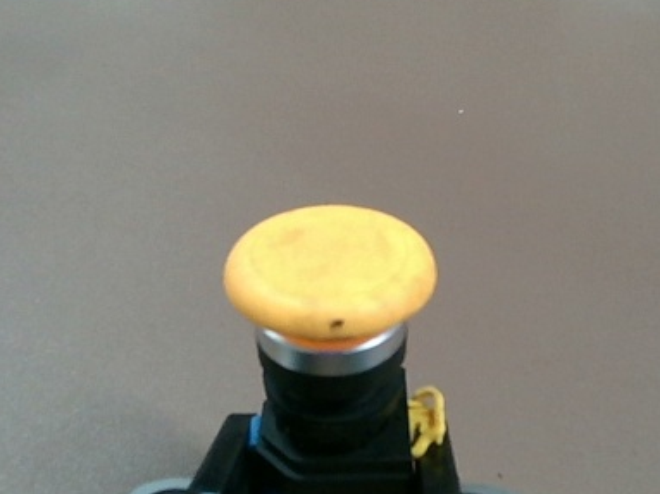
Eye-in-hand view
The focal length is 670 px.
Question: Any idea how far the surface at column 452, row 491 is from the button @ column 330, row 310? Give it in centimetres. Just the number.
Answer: 4.5

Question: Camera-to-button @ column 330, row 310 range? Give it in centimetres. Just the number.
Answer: 11.1

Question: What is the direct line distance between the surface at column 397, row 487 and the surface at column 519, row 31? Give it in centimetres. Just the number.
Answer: 35.5

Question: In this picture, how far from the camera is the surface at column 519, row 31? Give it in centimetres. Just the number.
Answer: 41.6

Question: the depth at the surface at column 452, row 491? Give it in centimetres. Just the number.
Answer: 12.6

